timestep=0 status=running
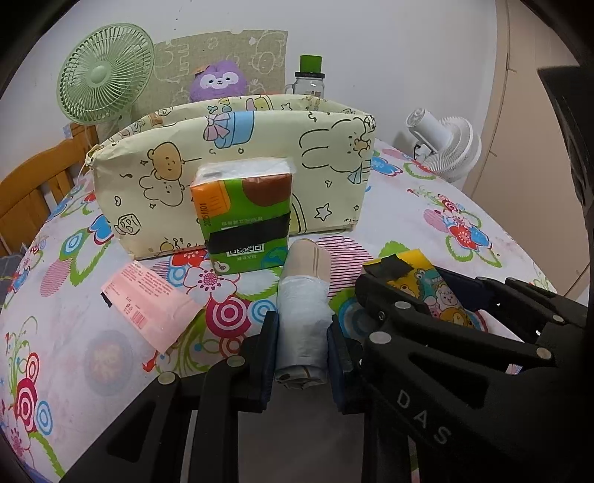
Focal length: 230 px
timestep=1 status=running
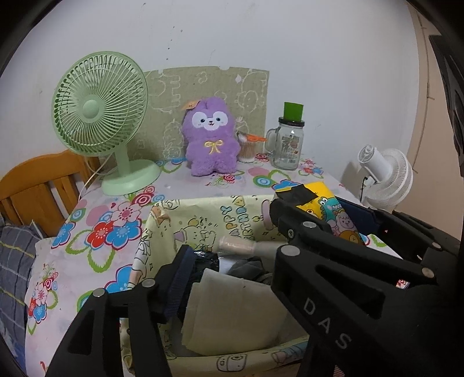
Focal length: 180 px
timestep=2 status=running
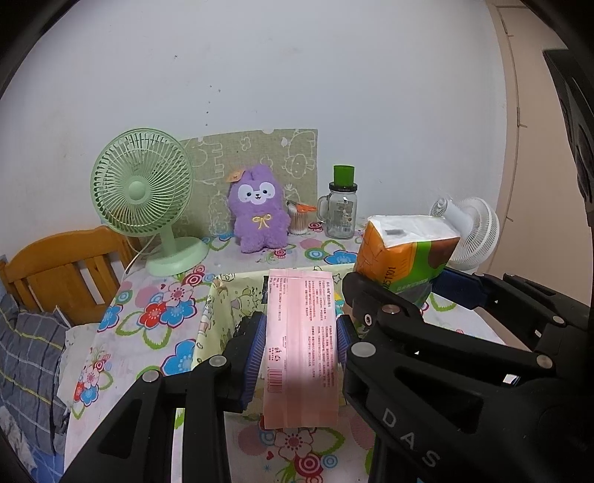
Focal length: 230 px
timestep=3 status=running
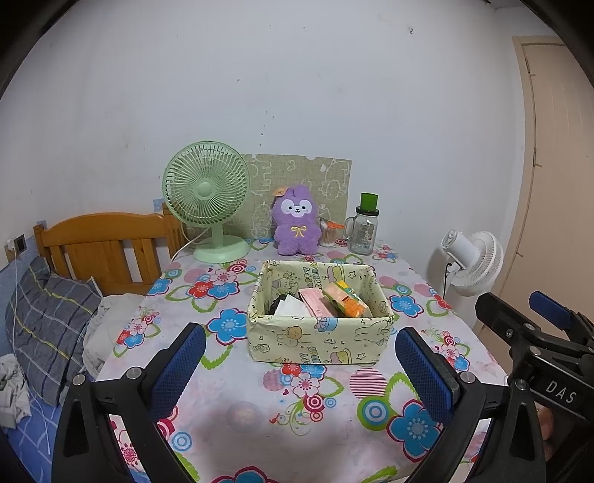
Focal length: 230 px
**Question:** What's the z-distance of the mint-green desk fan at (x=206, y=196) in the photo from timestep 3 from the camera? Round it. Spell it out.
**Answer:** forty-eight centimetres

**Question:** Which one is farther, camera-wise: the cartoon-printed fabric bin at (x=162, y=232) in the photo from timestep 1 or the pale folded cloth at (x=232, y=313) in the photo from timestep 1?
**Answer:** the cartoon-printed fabric bin

